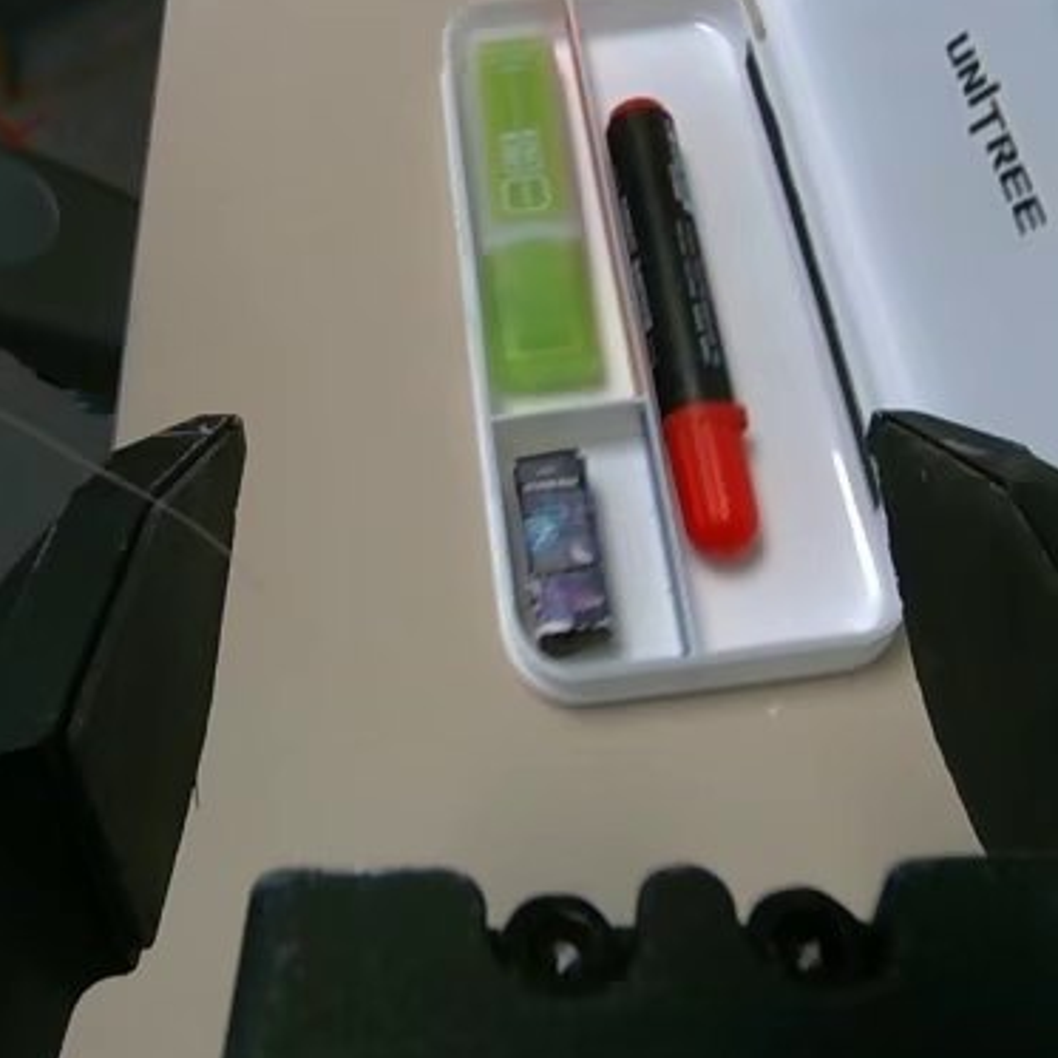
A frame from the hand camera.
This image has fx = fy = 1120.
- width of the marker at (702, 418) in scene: 17 mm
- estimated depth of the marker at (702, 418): 251 mm
